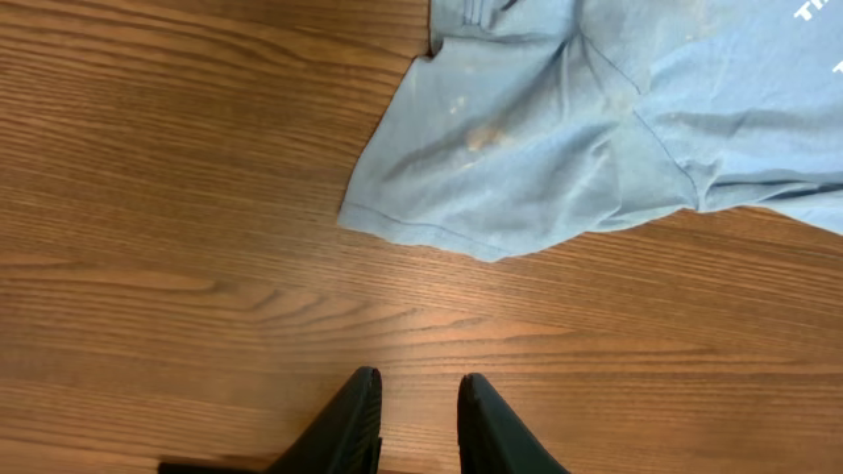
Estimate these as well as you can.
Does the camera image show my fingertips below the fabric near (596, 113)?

Yes.

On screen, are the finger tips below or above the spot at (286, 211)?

The finger tips appear below the spot at (286, 211) in the picture.

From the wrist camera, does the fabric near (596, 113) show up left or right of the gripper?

I'd say right.

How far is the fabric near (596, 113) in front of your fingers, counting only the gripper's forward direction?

Something like 17.1 cm.

